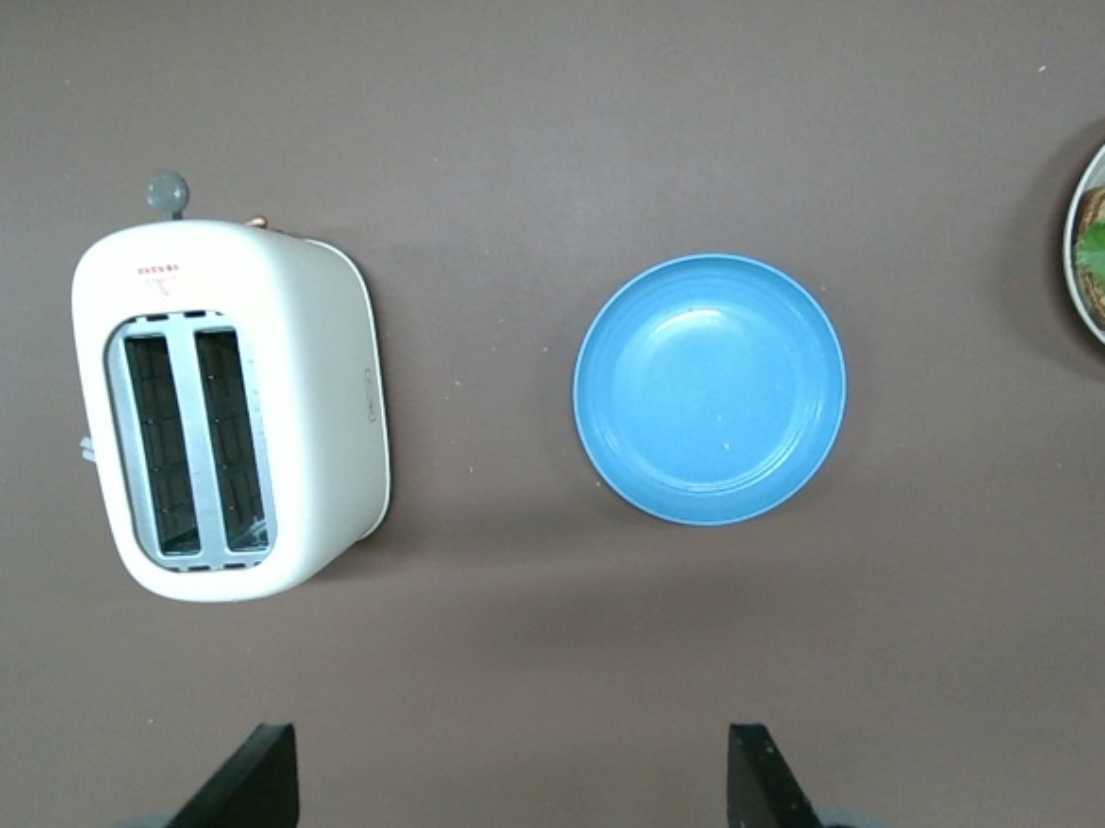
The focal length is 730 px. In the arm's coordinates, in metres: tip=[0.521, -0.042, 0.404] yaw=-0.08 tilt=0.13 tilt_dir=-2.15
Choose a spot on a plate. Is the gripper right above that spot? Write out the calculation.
Plate: pixel (709, 388)
Where the gripper would land: (580, 440)
Offset right in the image: about 0.097 m
Offset up in the image: about 0.035 m
Image right, in the arm's axes = (cos(yaw), sin(yaw)) = (cos(-0.08), sin(-0.08)) = (0.997, -0.080)
Image up, in the arm's axes = (-sin(yaw), cos(yaw)) = (0.080, 0.997)
Move = offset right * image right + offset up * image up = 0.097 * (0.997, -0.080) + 0.035 * (0.080, 0.997) = (0.100, 0.027) m
Goal = tip + move = (0.521, -0.042) + (0.100, 0.027) = (0.621, -0.015) m
Distance to move = sqrt(0.100^2 + 0.027^2) = 0.104 m
Lined up (within 0.02 m)? 0.104 >= 0.02, so no
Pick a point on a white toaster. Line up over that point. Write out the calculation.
White toaster: pixel (225, 335)
Where the gripper would land: (580, 440)
Offset right in the image: about -0.200 m
Offset up in the image: about 0.084 m
Image right, in the arm's axes = (cos(yaw), sin(yaw)) = (cos(-0.08), sin(-0.08)) = (0.997, -0.080)
Image up, in the arm's axes = (-sin(yaw), cos(yaw)) = (0.080, 0.997)
Move = offset right * image right + offset up * image up = -0.200 * (0.997, -0.080) + 0.084 * (0.080, 0.997) = (-0.193, 0.100) m
Goal = tip + move = (0.521, -0.042) + (-0.193, 0.100) = (0.328, 0.058) m
Distance to move = sqrt((-0.193)^2 + 0.100^2) = 0.217 m
Already lined up (within 0.02 m)? 0.217 >= 0.02, so no
